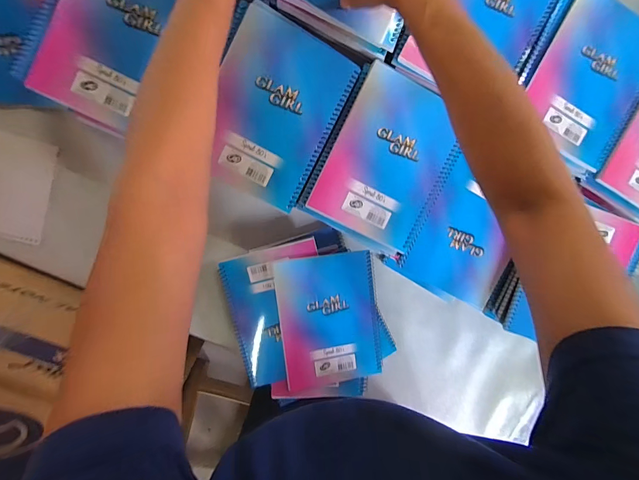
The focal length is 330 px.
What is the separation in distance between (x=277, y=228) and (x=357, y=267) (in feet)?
0.470

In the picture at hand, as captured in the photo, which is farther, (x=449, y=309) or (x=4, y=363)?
(x=449, y=309)

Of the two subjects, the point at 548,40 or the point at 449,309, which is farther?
the point at 449,309

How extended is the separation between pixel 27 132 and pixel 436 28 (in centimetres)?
53.7

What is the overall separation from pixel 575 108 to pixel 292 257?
1.428 feet

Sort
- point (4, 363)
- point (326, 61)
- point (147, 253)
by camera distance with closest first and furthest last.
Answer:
point (147, 253) < point (4, 363) < point (326, 61)

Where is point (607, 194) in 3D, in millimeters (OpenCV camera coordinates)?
(415, -65, 477)

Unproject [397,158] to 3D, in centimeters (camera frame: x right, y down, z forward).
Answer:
(10.1, -10.5, 42.6)

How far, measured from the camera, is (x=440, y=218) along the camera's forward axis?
45.1cm

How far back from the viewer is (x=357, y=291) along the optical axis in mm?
505

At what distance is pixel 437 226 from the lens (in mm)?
451

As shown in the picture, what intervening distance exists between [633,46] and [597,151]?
0.465 ft

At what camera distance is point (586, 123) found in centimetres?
44.8

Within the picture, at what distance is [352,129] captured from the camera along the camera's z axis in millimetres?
415

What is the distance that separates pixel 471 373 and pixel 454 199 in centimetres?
34.1

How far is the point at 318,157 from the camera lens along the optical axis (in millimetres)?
413

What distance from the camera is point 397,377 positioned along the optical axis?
0.572 meters

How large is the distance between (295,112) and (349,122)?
6.8cm

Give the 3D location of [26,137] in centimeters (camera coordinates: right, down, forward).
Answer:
(-41.0, -14.4, 46.3)

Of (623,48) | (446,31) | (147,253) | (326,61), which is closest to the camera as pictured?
(147,253)

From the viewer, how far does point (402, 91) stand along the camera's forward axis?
41.8 centimetres

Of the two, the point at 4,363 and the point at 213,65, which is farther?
the point at 4,363

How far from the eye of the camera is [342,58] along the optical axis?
1.320ft
